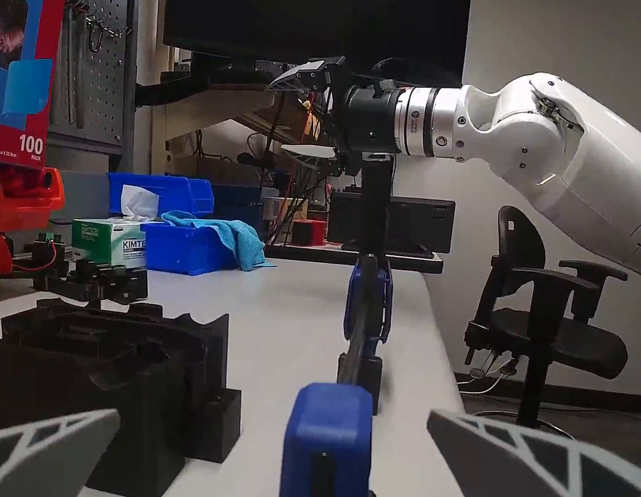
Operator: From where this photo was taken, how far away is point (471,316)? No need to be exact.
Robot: It's 2.66 m away.
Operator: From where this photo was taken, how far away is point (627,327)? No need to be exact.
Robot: It's 2.52 m away.
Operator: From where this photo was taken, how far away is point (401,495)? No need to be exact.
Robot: It's 0.21 m away.
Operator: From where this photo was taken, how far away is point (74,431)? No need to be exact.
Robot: It's 0.08 m away.
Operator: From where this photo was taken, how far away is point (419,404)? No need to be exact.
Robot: It's 0.32 m away.
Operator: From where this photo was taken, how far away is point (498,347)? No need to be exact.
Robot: It's 1.61 m away.
